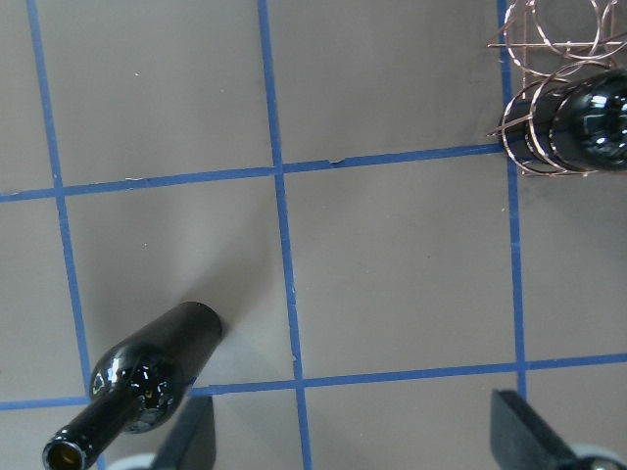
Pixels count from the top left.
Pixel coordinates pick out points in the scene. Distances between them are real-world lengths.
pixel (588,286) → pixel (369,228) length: 24 centimetres
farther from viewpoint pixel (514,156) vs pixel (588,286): Pixel (588,286)
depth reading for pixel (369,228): 48 centimetres
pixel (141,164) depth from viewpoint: 48 centimetres
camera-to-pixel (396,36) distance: 46 centimetres
